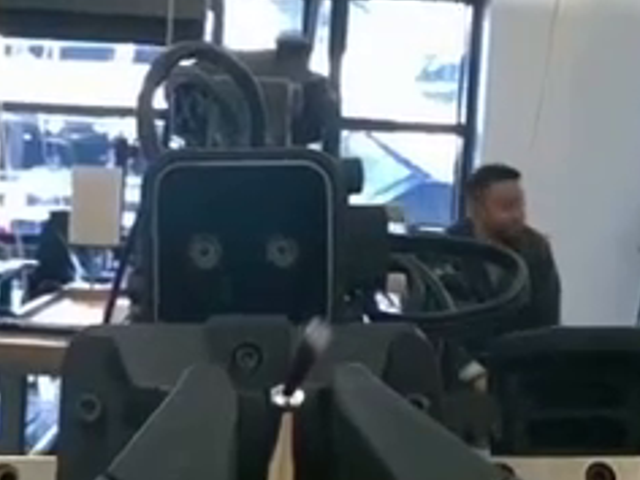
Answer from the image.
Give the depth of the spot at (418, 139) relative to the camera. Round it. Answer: Approximately 4.71 meters.
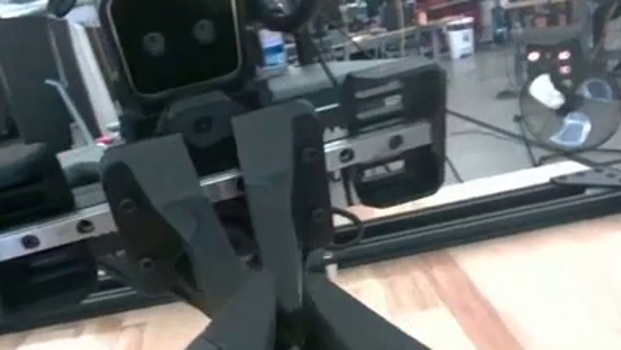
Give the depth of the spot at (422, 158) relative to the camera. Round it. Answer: Approximately 0.21 meters.
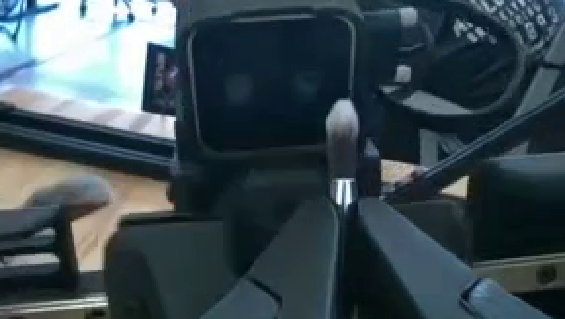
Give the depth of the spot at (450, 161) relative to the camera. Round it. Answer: Approximately 0.64 meters.
